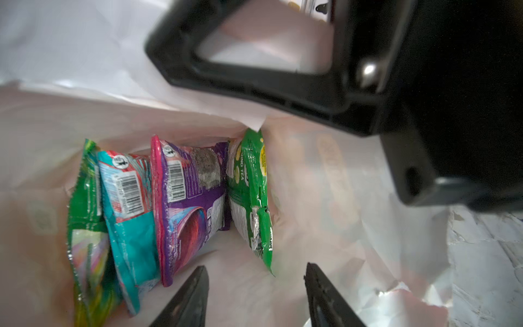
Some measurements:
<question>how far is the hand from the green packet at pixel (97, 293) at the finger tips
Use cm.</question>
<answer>12.7</answer>
